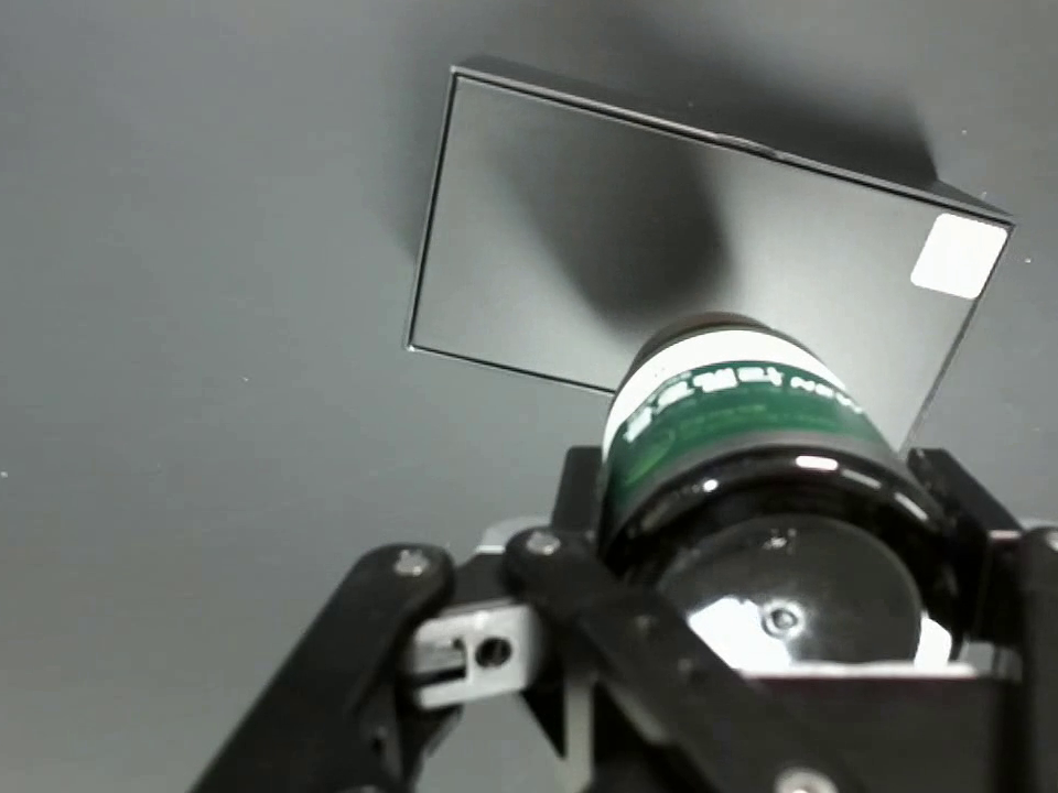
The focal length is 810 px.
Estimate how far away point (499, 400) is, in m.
0.396
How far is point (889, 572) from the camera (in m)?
0.135
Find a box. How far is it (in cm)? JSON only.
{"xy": [629, 216], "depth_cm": 28.0}
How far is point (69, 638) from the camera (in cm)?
45.5
